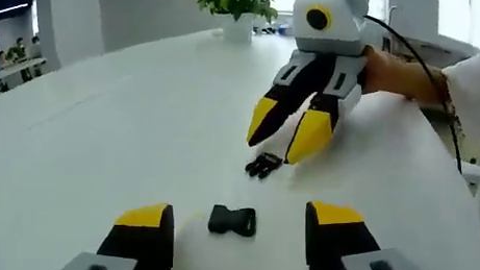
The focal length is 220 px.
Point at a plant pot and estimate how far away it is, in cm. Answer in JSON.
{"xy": [237, 29], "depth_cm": 93.8}
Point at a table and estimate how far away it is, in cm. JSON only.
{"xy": [77, 155], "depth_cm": 20.3}
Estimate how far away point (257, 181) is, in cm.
17.4
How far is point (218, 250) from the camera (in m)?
0.11
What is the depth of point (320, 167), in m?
0.18
